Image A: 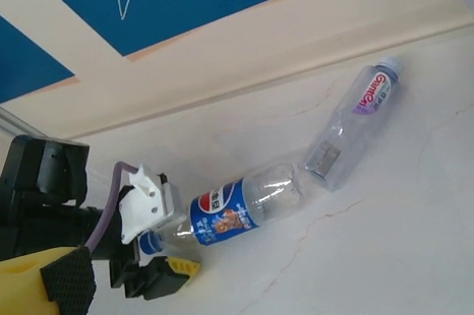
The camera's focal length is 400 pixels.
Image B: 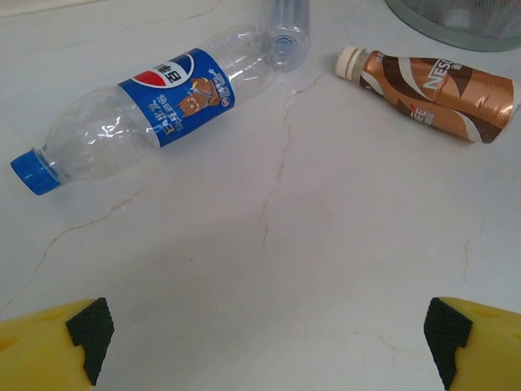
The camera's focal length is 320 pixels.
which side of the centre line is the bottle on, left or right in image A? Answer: Right
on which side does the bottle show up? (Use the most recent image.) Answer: Left
